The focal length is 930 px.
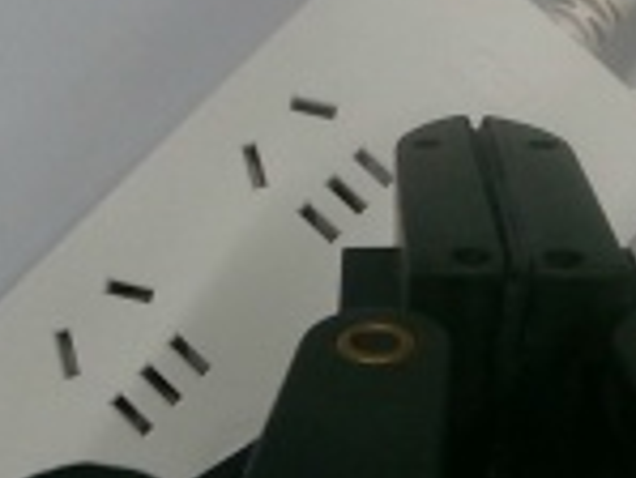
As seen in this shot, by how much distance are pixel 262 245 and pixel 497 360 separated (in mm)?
74

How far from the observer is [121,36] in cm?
19.5

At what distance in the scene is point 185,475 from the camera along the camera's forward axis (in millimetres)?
147

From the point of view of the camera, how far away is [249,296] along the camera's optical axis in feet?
0.496

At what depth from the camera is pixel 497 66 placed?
0.155m

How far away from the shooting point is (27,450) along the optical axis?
0.491ft

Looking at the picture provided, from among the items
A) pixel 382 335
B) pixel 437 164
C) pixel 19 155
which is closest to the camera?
pixel 382 335

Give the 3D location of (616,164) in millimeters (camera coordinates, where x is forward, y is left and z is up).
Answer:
(150, -50, 12)

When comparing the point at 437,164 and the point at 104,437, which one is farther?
the point at 104,437

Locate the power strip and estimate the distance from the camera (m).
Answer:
(189,258), 0.153 m

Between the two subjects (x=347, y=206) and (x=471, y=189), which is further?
(x=347, y=206)

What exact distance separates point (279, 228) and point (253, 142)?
1.5 centimetres

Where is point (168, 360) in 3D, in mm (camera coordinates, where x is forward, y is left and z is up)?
(150, 23, -19)

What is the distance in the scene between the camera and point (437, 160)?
4.12 inches

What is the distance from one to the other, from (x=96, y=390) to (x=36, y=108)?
0.070 metres

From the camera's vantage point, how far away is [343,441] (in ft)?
0.217

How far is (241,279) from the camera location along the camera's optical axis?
152 millimetres

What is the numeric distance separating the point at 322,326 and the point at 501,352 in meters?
0.017
